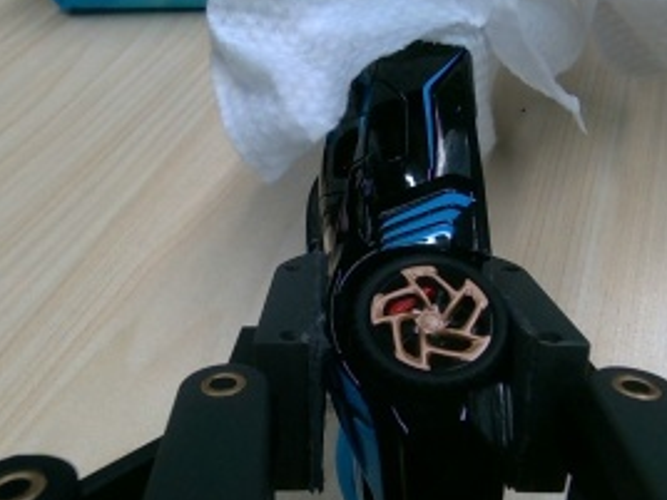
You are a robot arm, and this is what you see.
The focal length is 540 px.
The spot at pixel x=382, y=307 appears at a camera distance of 77 mm.
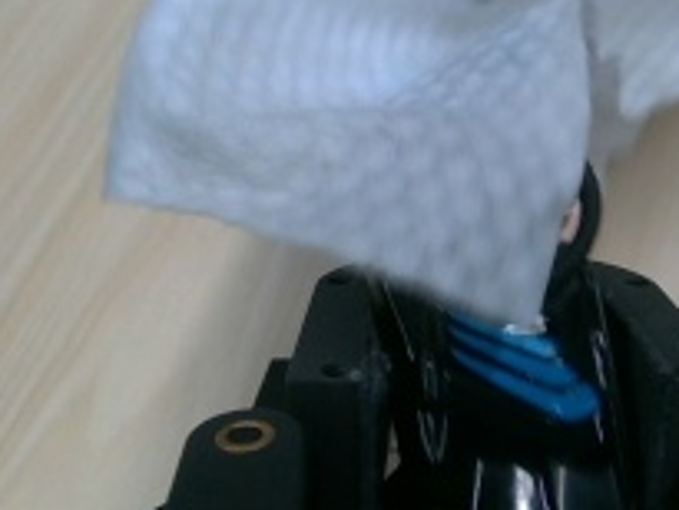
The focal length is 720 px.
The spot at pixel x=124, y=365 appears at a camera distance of 173 mm.
